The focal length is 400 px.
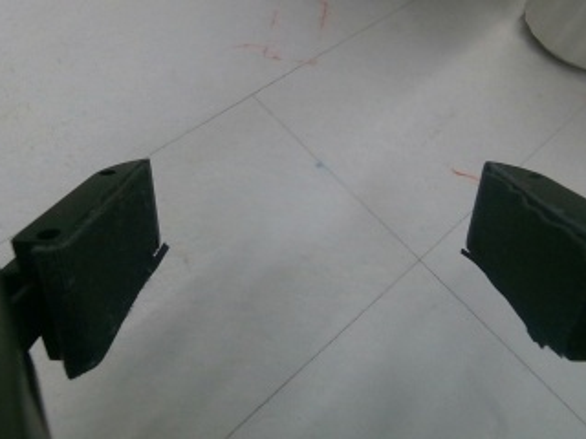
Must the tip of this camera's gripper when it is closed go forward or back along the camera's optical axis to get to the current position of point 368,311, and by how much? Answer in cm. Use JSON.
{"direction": "forward", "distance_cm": 2.2}

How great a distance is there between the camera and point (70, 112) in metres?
0.15

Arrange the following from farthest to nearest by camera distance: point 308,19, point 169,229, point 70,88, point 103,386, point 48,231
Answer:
1. point 308,19
2. point 70,88
3. point 169,229
4. point 103,386
5. point 48,231

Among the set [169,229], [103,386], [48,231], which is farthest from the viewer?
[169,229]

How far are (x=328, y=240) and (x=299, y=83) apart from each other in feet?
0.24

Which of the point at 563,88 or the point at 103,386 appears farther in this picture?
the point at 563,88

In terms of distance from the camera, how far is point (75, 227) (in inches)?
2.68

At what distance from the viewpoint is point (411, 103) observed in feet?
0.56

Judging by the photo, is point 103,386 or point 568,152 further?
point 568,152

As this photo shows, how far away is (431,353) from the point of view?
4.92 inches

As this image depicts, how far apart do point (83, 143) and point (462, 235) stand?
14.5cm

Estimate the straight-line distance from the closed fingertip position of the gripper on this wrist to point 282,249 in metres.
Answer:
0.03

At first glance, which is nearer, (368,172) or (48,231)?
(48,231)

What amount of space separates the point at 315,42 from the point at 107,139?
10.0 cm

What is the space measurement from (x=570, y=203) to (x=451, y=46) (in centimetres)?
14.0

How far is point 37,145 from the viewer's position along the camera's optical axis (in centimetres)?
14.6

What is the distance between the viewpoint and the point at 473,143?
0.16m

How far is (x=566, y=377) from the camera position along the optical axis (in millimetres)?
125

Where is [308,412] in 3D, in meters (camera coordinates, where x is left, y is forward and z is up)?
(-0.004, 0.115, -0.056)

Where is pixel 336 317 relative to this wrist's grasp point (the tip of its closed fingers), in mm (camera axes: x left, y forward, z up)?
(-10, 20, -36)

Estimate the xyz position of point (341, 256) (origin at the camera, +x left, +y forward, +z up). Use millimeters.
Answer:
(-17, 137, -13)

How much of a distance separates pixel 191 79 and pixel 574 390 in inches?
6.96

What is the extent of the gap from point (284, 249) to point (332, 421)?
5.5cm

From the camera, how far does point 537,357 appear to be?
0.416 ft

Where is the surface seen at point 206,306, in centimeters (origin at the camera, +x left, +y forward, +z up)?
(2.8, 12.6, -2.8)

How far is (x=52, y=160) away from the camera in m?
0.14

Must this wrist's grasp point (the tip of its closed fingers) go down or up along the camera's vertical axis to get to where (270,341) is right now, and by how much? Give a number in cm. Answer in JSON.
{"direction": "down", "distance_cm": 4.2}
